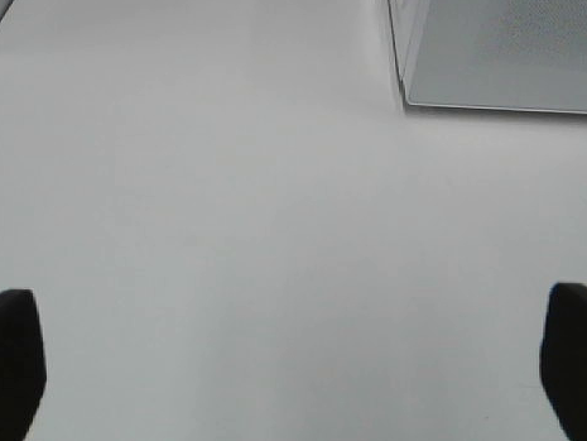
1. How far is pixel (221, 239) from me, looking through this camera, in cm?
44.1 cm.
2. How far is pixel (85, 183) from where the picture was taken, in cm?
47.0 cm.
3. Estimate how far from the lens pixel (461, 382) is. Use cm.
38.1 cm.
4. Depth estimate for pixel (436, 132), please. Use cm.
50.9 cm.
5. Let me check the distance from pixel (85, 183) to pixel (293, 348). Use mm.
204 mm.
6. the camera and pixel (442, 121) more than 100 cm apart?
No.
